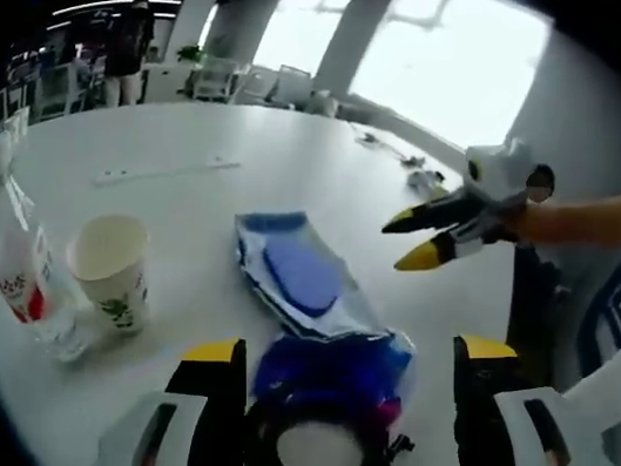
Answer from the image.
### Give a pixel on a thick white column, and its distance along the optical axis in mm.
(348, 34), 2240 millimeters

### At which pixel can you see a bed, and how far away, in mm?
I don't see the bed anywhere in the frame.

